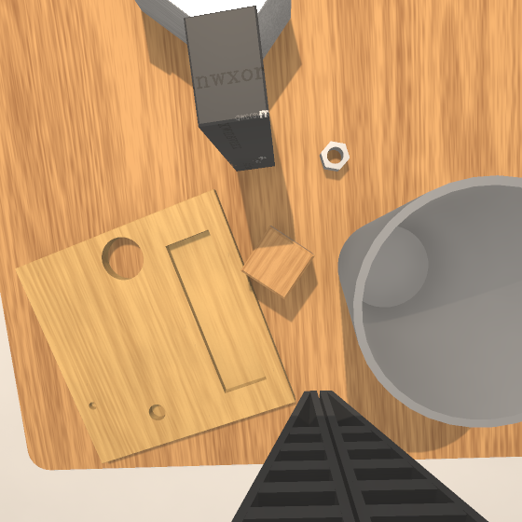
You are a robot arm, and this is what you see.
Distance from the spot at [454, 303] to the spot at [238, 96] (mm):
156 millimeters
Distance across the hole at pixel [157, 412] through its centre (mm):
12 millimeters
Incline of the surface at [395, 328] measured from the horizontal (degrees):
83°
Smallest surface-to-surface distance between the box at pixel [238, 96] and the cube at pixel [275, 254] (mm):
39 millimeters
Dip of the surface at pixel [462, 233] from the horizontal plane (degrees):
83°
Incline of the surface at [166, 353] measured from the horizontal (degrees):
0°
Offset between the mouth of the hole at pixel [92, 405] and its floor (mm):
3 millimeters
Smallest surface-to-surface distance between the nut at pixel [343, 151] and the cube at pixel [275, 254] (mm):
50 millimeters
